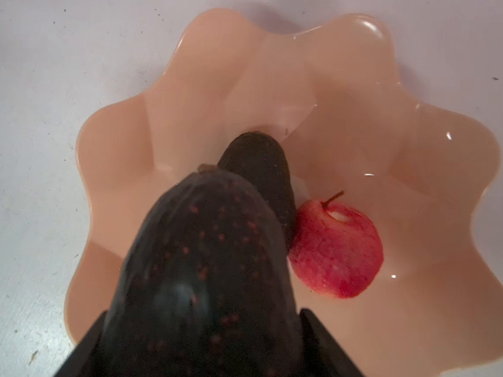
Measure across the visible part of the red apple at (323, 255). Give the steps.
Actual span ≈ 5.4 cm
Opposite edges: (300, 279), (365, 215)
Apparent span = sqrt((365 - 300)^2 + (279 - 215)^2) = 91 px
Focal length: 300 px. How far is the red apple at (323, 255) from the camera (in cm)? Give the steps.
Depth = focal length * actual span / apparent span = 300 * 5.4 / 91 = 17.8 cm
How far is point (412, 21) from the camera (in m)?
0.25
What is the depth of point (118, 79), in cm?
23.7
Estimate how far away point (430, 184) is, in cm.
19.2
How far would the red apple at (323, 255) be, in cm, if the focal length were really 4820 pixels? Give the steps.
Depth = focal length * actual span / apparent span = 4820 * 5.4 / 91 = 286.0 cm
